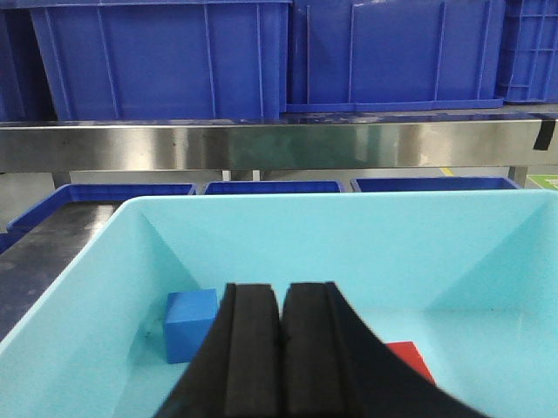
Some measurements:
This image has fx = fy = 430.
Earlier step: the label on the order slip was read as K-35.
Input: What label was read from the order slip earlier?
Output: The order slip's label was read as K-35.
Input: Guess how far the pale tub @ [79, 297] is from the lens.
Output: 241 millimetres.
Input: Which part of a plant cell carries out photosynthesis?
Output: The chloroplast
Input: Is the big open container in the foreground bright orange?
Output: No, the big open container is a pale blue-green colour.
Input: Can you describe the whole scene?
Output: A large pale blue-green container stands open in the foreground, with a blue object and a red object inside and dark gripper fingers reaching over it. Behind it is a long metal beam or rail, with blue bins above and below it.
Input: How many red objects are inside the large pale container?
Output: There is one red object in the container.
